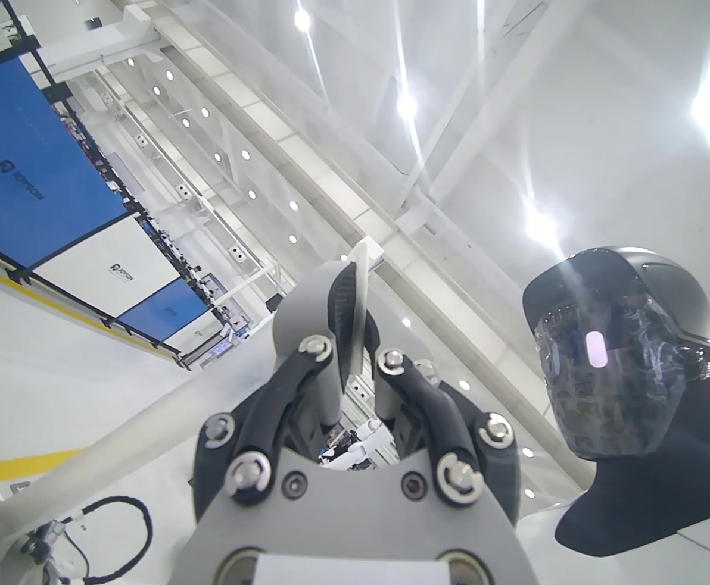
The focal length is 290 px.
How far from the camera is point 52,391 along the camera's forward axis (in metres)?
1.753

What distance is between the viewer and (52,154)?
1.721 metres

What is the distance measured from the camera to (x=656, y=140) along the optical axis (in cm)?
214.7

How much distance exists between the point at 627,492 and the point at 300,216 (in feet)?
20.282

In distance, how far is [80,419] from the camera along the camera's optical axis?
6.019 ft

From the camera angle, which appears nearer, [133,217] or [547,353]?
[547,353]

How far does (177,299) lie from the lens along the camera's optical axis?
150.05 inches

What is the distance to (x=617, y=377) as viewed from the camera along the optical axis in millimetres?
247

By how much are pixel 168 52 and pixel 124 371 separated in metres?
7.061

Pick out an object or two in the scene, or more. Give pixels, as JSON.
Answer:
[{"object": "clear plastic bag", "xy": [145, 412]}]

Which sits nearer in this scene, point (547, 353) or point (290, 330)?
point (290, 330)

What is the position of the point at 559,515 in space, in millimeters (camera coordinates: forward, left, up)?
(282, -213, -235)

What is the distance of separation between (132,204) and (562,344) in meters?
3.158

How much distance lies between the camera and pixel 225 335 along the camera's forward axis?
532.7 centimetres

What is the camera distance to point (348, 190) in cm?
525.8

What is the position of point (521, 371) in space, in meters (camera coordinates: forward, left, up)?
(4.978, -2.935, -1.395)

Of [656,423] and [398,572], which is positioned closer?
[398,572]

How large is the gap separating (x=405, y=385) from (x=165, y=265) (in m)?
3.882
